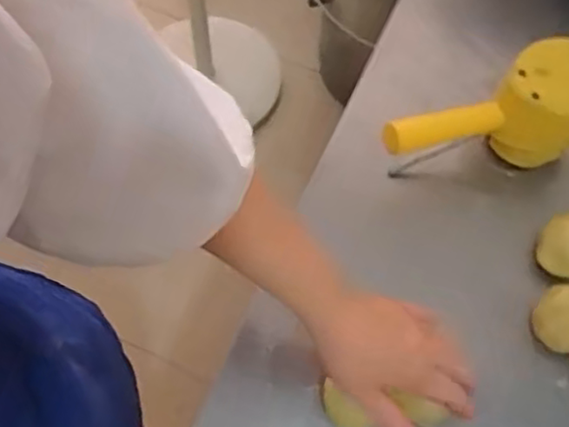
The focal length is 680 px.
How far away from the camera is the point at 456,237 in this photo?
68.3cm

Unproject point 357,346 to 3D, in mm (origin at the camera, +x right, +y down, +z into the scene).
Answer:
(51, 95, 472)

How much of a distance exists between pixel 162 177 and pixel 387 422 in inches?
10.18

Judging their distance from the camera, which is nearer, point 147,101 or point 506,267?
point 147,101

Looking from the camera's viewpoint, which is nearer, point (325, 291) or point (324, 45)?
point (325, 291)

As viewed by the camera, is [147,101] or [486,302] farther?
[486,302]

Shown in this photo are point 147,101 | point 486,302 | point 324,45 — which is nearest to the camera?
point 147,101

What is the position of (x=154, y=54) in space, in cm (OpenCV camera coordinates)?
(-6.1, -7.3, 31.7)

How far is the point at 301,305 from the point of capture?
1.529 feet

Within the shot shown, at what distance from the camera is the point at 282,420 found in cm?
56.5

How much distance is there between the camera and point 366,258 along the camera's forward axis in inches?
28.01

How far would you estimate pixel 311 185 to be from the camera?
748 mm

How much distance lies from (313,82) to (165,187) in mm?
1369

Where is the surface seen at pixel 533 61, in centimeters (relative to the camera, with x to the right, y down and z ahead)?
(21.3, -12.9, 59.6)

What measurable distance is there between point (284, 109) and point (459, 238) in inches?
46.66

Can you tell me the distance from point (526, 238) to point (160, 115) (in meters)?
0.431

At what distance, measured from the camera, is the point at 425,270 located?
0.687 m

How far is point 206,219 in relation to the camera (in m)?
0.392

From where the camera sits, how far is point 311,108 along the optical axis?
175.3cm

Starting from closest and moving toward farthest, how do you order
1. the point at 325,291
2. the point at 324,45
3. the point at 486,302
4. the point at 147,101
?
the point at 147,101 → the point at 325,291 → the point at 486,302 → the point at 324,45

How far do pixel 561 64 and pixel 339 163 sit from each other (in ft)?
0.778

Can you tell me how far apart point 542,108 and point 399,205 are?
17.8 cm

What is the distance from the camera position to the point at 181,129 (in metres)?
0.354
